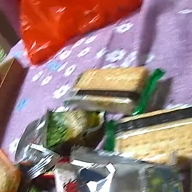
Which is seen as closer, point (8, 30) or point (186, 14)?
point (186, 14)

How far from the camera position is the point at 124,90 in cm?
19.4

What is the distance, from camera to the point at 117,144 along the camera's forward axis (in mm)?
163

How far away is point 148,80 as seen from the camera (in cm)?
19.2

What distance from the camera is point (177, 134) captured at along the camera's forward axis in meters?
0.137

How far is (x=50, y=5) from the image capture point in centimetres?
33.8

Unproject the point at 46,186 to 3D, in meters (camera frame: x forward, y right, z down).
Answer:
(0.174, -0.048, 0.082)

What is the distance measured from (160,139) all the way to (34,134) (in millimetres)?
131

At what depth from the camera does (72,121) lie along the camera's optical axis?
193 mm

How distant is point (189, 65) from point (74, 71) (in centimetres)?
16.7

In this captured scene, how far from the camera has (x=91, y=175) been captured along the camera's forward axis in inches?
4.55

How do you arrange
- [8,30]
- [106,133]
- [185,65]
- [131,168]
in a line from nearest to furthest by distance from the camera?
1. [131,168]
2. [106,133]
3. [185,65]
4. [8,30]

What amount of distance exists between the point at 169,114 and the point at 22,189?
0.502 feet

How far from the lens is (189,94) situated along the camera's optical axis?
6.93 inches

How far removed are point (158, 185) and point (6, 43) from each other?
154.6 cm

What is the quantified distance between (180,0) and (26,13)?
0.887ft

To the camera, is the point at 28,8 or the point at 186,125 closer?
the point at 186,125

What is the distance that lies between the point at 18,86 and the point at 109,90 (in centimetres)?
25.3

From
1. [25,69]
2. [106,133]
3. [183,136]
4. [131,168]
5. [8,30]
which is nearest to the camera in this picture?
[131,168]

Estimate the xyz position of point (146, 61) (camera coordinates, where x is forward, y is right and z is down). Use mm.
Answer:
(237, 58, -42)

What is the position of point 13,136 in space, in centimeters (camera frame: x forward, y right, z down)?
(29.1, -12.5, 5.6)

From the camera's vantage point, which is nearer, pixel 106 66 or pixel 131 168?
pixel 131 168

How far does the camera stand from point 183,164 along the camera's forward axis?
123 mm
